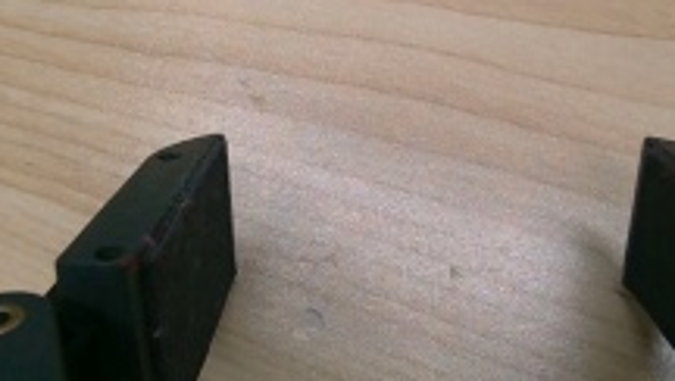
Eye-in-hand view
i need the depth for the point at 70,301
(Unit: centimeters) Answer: 6.6 cm
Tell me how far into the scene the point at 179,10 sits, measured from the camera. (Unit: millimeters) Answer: 132 mm
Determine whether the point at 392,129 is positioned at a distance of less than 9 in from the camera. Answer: yes
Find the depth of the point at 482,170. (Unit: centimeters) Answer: 11.4 cm
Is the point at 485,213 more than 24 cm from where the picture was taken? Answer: no
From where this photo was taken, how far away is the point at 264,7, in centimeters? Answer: 13.1 cm
